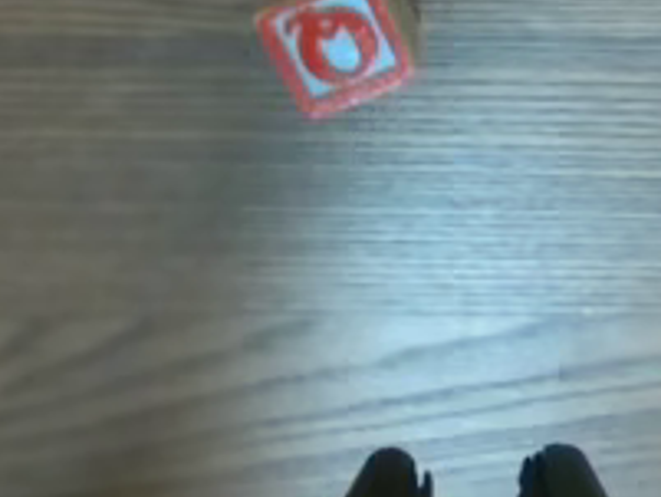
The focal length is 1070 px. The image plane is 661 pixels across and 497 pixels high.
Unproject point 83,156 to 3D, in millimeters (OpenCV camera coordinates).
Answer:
(-67, -26, 305)

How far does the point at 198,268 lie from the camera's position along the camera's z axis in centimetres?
32.2

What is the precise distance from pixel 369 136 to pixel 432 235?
1.43 inches

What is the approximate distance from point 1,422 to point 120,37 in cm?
14.3

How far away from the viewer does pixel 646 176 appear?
291mm

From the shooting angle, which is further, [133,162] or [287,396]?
[287,396]

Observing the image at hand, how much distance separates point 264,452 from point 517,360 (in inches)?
3.51

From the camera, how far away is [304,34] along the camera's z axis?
24.7 cm

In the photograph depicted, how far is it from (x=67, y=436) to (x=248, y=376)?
65mm

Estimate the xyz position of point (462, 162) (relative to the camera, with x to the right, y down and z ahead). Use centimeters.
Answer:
(3.7, -2.4, 29.5)

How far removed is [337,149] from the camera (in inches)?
11.65

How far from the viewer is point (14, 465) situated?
37.1cm

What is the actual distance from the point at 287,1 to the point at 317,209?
76 mm

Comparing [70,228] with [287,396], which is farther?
[287,396]

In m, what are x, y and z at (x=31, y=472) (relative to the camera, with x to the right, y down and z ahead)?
(-0.096, 0.072, 0.373)

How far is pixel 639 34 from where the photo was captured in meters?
0.268

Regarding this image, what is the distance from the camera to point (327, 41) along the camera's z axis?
24.7cm

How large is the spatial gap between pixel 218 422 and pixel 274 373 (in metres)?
0.028

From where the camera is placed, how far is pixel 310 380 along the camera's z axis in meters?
0.342

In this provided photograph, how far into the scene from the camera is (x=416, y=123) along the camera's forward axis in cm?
28.9
